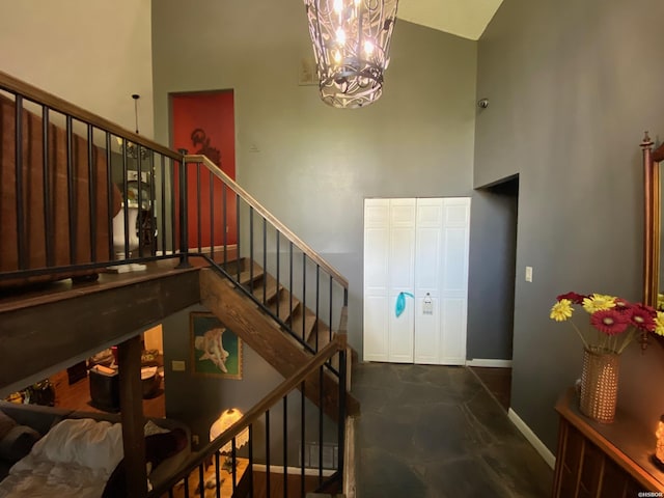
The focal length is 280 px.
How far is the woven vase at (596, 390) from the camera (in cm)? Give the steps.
Edges: (602, 350), (595, 420)
Physical size ≈ 30.5 cm
Size in pixels = √((602 - 595)² + (420 - 350)²) = 70 px
Depth = focal length × physical size / size in pixels = 280 × 30.5 / 70 = 122.0 cm
